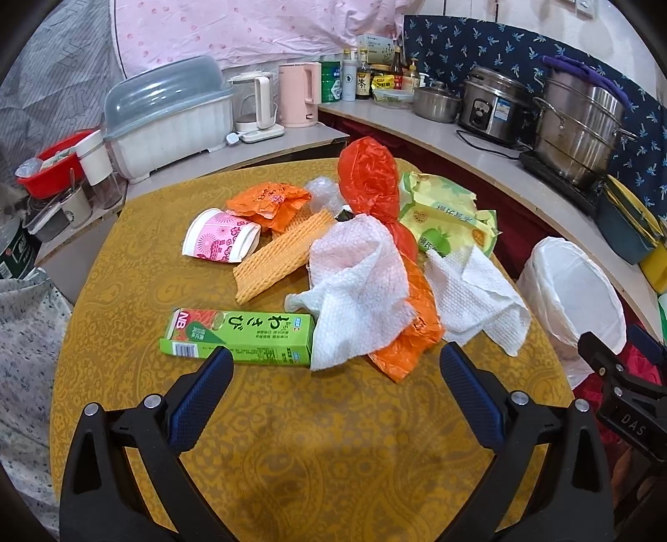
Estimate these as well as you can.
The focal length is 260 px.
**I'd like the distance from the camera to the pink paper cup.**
~29.2 centimeters

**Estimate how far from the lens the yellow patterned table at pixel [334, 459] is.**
~17.1 centimeters

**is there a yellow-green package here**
yes

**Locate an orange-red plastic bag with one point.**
[371, 184]

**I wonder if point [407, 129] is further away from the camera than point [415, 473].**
yes

